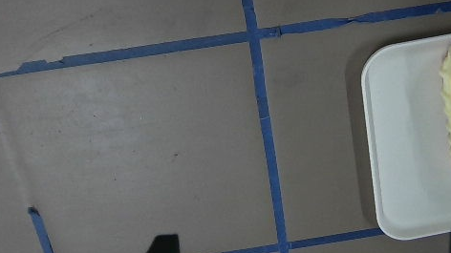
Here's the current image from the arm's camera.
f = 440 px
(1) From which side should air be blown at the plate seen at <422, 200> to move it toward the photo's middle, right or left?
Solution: right
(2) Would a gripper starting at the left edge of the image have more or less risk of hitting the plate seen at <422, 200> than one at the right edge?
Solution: less
